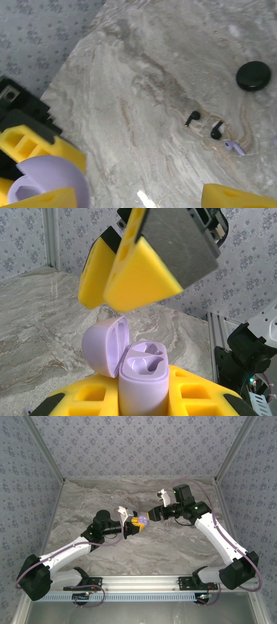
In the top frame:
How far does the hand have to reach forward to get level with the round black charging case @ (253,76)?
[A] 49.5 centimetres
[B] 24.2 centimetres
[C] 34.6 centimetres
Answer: [B]
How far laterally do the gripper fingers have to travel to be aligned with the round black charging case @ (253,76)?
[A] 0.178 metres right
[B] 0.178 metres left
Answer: [A]
